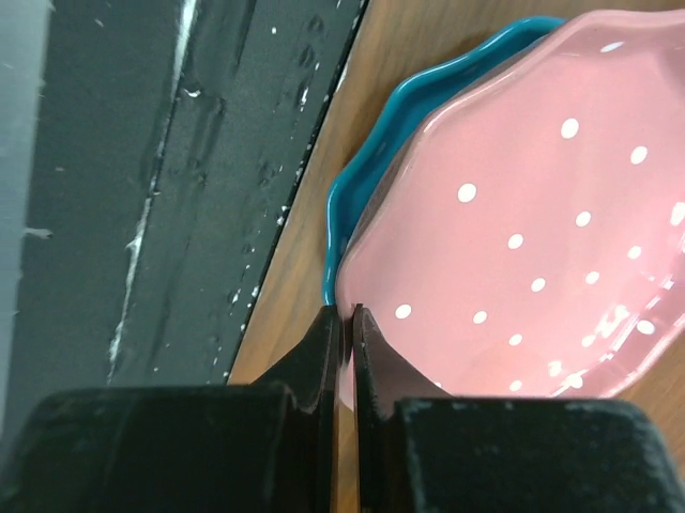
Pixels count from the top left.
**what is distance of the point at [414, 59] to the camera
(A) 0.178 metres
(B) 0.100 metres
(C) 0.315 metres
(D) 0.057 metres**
(A) 0.178 metres

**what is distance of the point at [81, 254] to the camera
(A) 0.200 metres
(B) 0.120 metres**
(A) 0.200 metres

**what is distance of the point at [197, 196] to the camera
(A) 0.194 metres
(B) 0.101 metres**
(A) 0.194 metres

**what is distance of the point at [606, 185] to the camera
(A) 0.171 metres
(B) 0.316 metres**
(A) 0.171 metres

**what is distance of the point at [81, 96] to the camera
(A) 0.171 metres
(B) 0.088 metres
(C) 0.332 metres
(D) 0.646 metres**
(A) 0.171 metres

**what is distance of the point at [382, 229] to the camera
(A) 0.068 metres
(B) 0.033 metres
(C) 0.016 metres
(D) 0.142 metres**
(D) 0.142 metres

